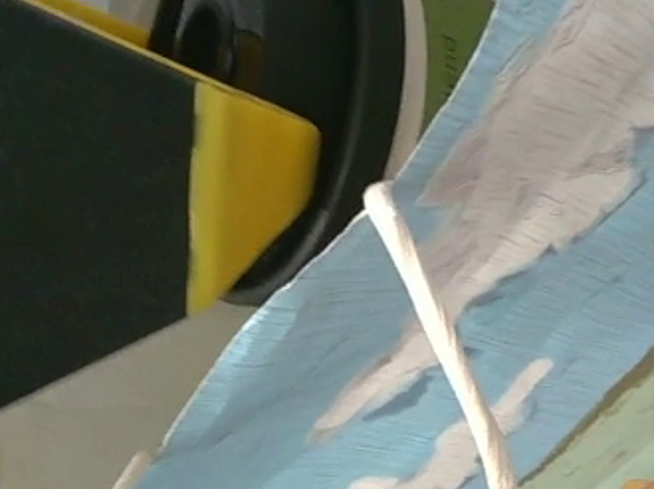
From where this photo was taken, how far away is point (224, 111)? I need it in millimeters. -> 116mm
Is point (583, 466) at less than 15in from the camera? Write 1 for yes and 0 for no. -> 1
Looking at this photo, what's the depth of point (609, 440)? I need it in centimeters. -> 24.3cm
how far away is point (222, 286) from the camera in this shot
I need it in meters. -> 0.127m
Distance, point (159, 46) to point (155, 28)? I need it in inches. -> 0.2in
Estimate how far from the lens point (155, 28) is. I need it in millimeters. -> 191mm
